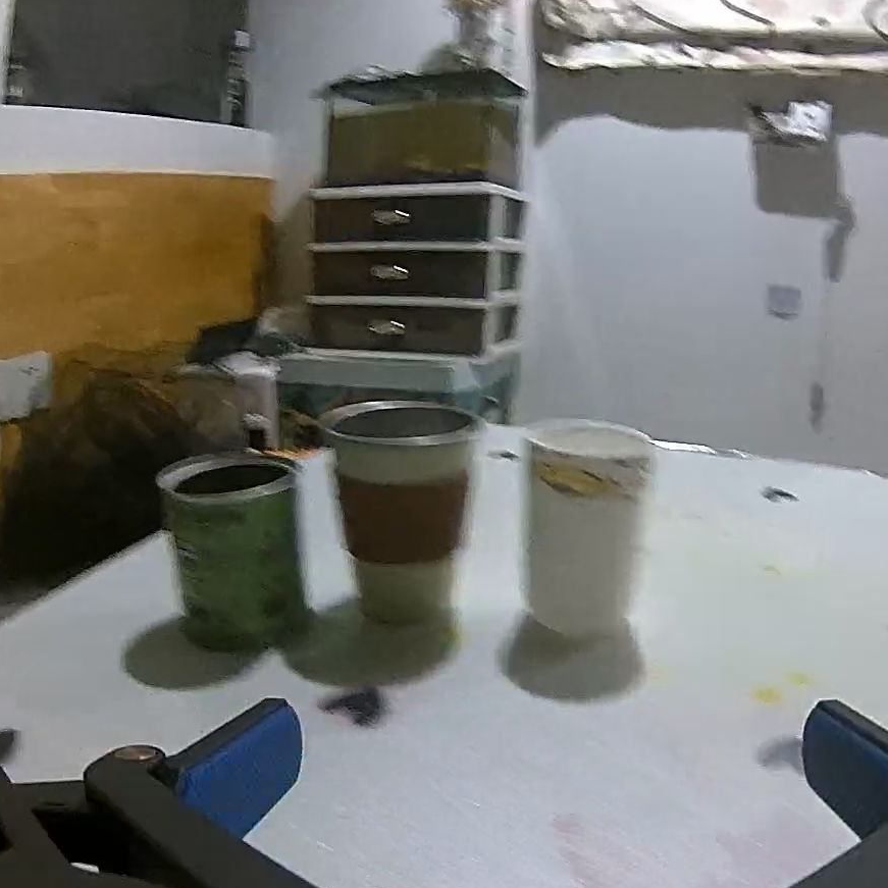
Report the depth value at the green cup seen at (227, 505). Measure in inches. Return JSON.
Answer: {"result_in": 12.6}
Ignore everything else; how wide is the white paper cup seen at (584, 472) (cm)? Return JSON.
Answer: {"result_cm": 5.5}
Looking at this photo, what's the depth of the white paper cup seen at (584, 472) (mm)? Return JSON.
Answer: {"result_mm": 340}
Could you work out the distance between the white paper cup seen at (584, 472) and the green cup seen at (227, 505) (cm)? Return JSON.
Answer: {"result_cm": 16.2}
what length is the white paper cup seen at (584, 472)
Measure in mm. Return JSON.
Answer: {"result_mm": 106}
